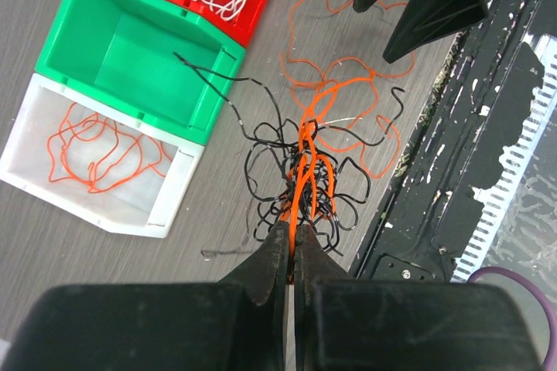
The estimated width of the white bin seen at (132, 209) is 4.7 inches.
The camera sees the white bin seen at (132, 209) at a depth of 16.2 inches.
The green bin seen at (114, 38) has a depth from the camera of 16.2 inches.
